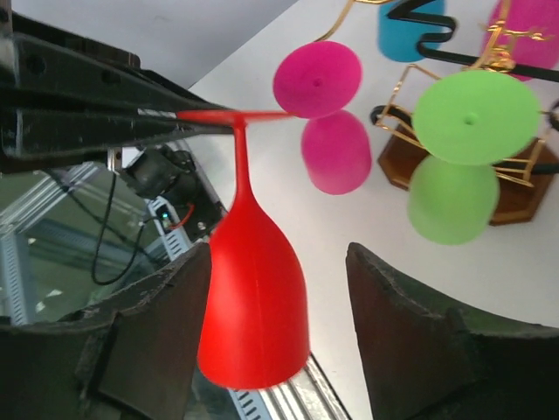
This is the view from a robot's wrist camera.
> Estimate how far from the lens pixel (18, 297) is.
Approx. 0.713 m
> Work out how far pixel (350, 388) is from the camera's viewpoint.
Approx. 0.434 m
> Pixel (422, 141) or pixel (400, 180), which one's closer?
Pixel (422, 141)
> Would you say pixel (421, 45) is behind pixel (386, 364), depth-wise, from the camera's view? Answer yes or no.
Yes
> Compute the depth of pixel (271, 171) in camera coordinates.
Approx. 0.600 m
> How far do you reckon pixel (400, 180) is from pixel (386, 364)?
Approx. 0.440 m
